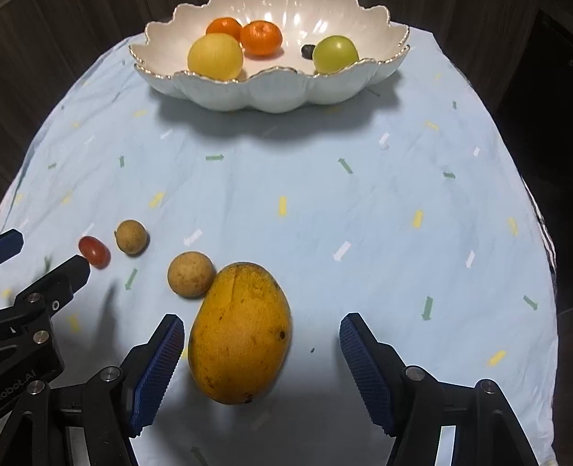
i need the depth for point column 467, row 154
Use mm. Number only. 206
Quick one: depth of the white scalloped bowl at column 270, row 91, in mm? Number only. 171
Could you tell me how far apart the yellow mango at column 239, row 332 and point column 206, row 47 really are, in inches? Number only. 9.2
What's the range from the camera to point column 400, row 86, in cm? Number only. 25.2
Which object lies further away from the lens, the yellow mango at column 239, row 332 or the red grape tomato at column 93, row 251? red grape tomato
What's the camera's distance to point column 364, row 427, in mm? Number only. 120
